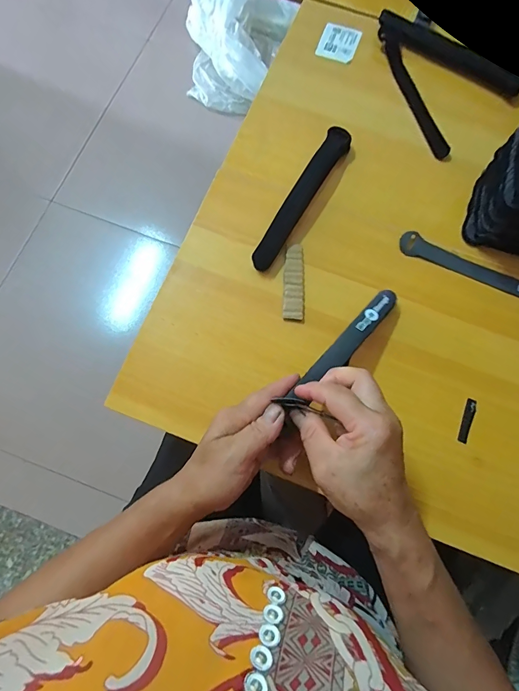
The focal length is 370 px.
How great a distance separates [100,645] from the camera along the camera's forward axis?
19.7 cm

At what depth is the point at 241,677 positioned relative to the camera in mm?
189

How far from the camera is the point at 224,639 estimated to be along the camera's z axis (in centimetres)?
20.7

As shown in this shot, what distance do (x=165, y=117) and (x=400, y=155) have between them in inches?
43.43

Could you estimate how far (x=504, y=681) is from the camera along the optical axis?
0.258 meters

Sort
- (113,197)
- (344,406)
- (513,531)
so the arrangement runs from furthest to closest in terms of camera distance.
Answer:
(113,197) > (513,531) > (344,406)

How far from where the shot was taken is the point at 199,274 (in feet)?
1.340

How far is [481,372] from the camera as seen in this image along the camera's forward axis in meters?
0.372

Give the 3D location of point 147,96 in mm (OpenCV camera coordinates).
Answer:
(-363, -805, 1204)

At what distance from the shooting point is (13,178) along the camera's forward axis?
3.663 ft

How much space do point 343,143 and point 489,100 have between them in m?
0.200

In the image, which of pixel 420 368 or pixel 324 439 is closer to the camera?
pixel 324 439

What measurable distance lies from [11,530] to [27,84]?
1.232m

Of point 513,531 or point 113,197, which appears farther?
point 113,197

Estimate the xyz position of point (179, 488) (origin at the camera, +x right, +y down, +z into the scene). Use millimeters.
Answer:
(-61, 111, 287)

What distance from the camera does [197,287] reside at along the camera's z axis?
0.403 metres

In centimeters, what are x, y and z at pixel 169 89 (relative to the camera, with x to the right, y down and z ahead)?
(-29.9, -84.7, 123.0)

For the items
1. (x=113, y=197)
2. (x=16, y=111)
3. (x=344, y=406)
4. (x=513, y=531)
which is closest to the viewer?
(x=344, y=406)

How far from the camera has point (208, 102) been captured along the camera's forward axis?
1112mm

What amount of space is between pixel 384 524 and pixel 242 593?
103mm

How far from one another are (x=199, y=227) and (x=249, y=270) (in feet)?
0.256

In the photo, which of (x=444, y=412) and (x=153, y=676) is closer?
(x=153, y=676)

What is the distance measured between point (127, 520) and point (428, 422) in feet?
0.980
